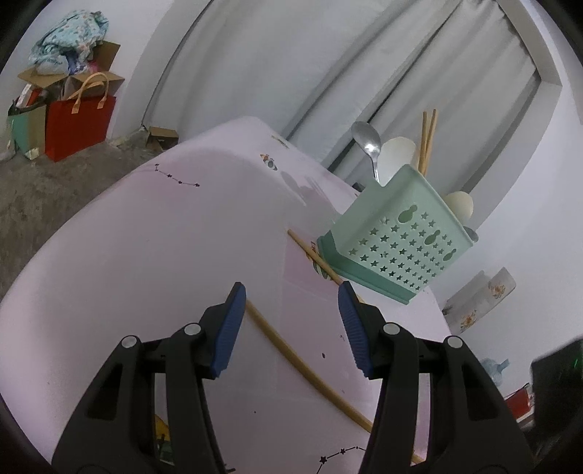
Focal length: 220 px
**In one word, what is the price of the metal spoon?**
Unknown

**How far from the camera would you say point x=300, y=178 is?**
42.1 centimetres

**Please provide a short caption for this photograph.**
Gripper above chopsticks and utensils

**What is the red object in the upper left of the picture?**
It is a red bag with handles.

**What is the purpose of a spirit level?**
A spirit level is used to check whether a surface is horizontal or vertical.

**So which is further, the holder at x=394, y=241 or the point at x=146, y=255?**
The holder

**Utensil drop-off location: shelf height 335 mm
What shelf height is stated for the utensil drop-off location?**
335 mm

